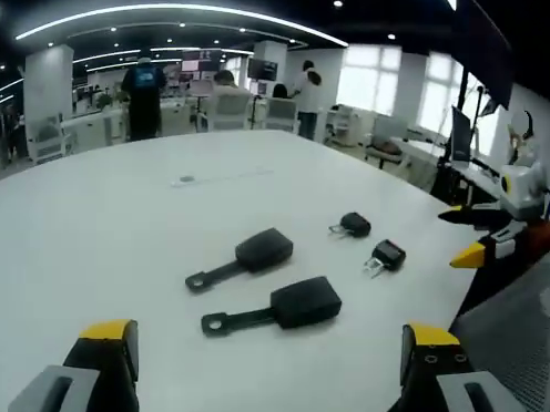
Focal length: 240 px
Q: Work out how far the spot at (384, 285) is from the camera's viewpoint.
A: 311 mm.
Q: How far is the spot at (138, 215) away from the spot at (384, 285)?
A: 449 mm.
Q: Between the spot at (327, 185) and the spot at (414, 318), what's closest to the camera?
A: The spot at (414, 318).
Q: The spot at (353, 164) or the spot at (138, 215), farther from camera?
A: The spot at (353, 164).
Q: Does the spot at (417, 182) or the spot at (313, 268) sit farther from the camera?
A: The spot at (417, 182).
